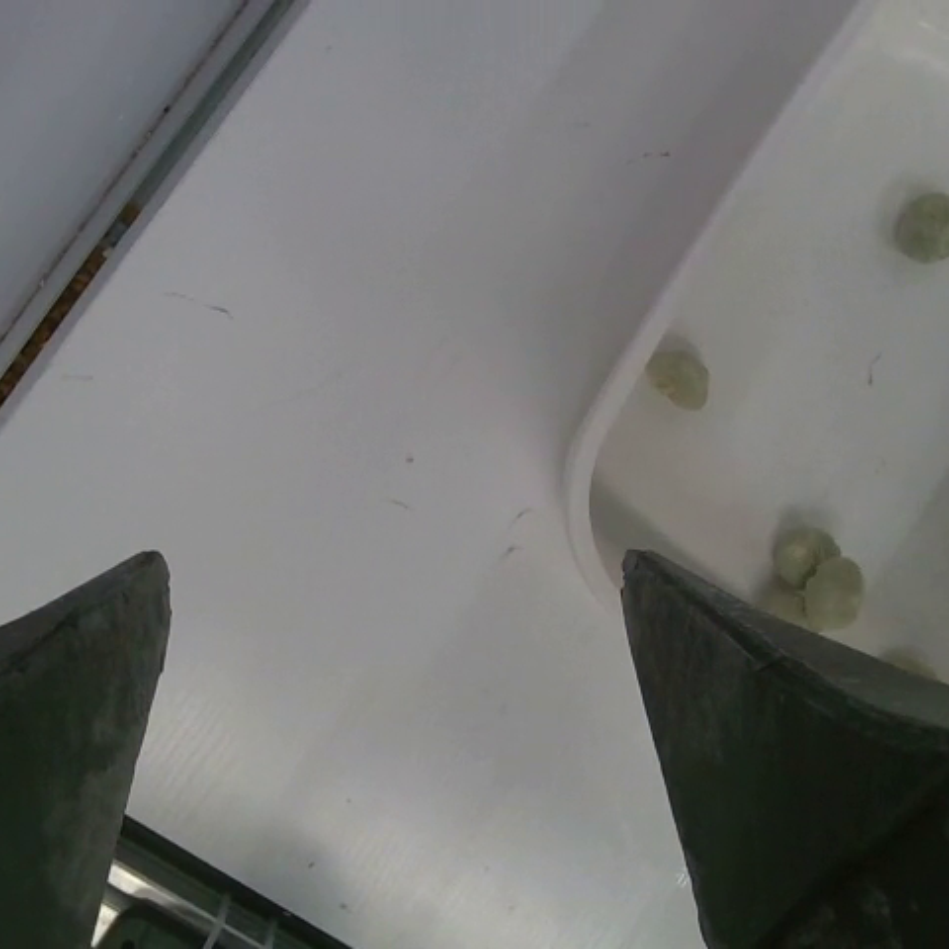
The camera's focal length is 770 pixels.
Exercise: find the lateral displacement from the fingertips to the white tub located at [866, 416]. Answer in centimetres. right by 24.1
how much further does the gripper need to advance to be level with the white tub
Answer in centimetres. 19.3
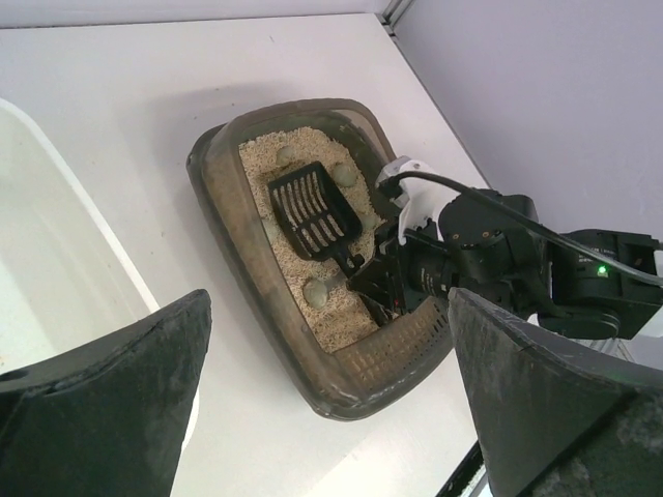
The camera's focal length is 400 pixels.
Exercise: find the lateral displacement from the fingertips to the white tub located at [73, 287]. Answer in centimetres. left by 24.1
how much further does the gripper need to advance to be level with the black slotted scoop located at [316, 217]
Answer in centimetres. 27.7
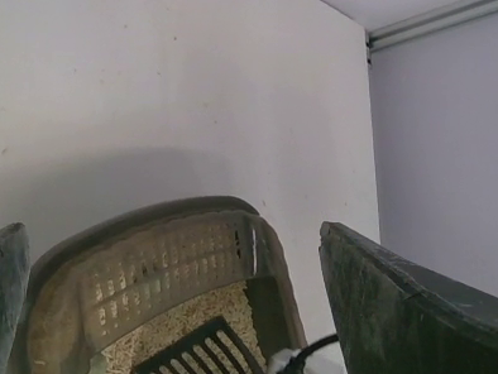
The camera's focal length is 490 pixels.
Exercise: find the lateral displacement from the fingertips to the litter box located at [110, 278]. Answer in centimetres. left by 4.3
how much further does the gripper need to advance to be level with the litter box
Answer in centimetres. 7.2
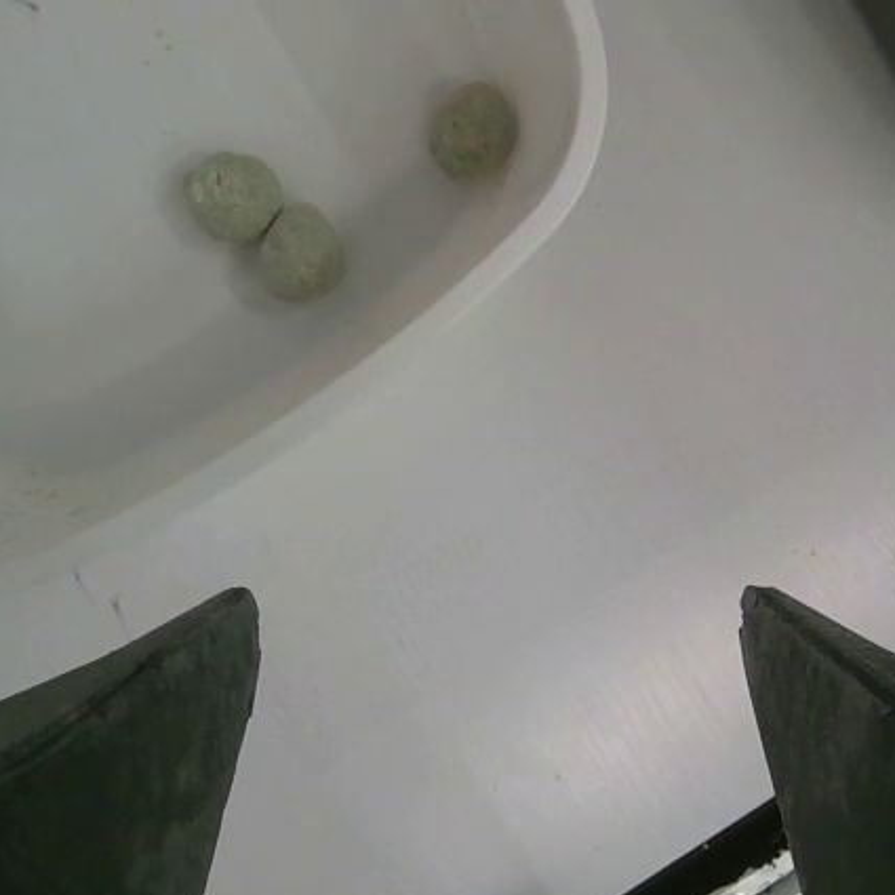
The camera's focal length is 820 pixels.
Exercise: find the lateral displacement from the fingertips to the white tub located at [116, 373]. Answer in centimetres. left by 13.9
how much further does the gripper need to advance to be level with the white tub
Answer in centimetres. 14.6
